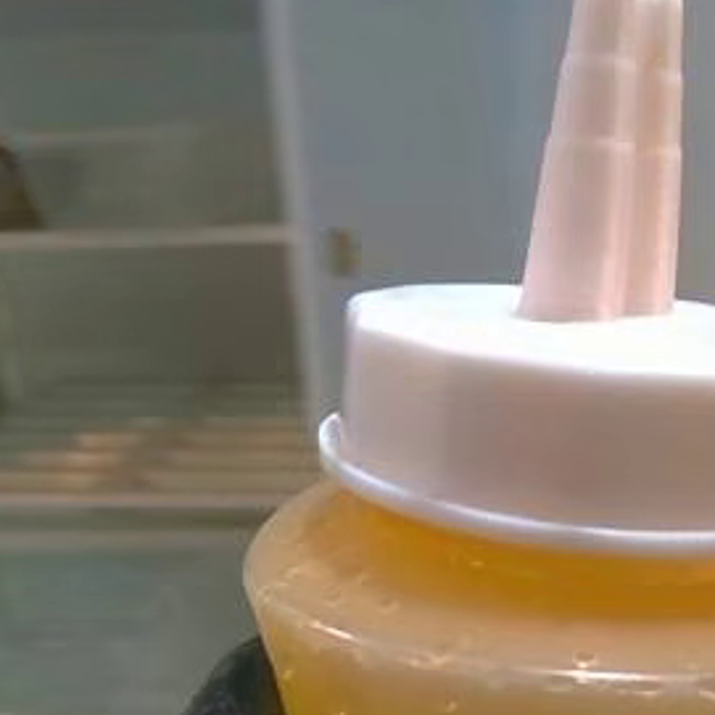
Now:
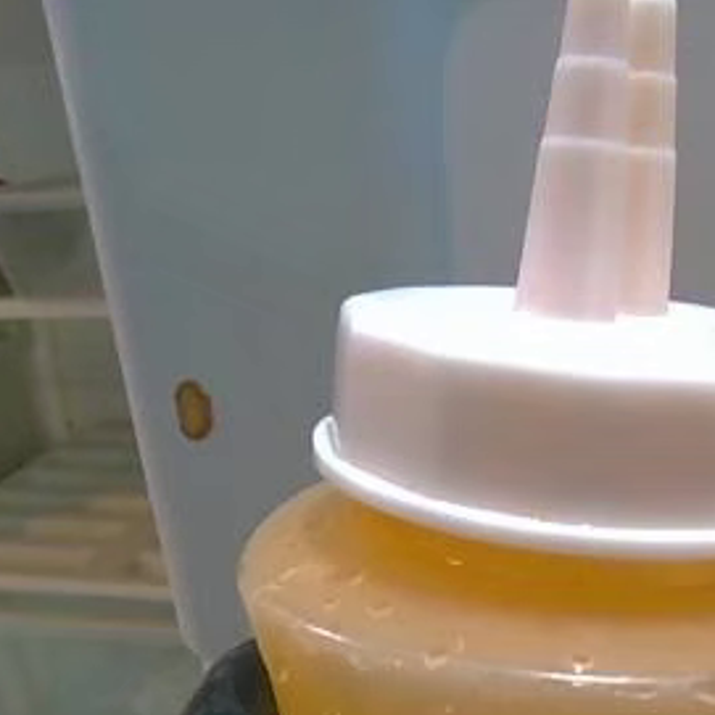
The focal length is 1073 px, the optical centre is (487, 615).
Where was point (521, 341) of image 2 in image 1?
on the gripper
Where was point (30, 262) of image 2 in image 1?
[69, 194]
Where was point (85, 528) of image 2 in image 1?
[81, 459]
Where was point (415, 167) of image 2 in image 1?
[516, 64]
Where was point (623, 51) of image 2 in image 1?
moved
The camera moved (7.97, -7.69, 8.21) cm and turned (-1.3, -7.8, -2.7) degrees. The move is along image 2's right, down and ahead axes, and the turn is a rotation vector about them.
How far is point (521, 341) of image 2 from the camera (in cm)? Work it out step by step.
Match in image 1: it moves with the camera, so can't triangulate
Estimated depth: about 6.0 cm
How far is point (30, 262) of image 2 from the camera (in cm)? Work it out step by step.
Match in image 1: (69, 194)
Lens distortion: small
Corrected for the turn = (69, 194) rotated by (1.3, 7.8, 2.7) degrees = (247, 168)
Parallax in x = 247 - 30 = 217 px
Pixels from centre = 247 - 487 = -240 px
Depth = (focal length * move right - pixels from centre * move ahead) / parallax = (1073 * 7.97 - (-240) * 8.21) / 217 = (8551.81 - (-1970.4)) / 217 = 10522.21 / 217 = 48.5 cm
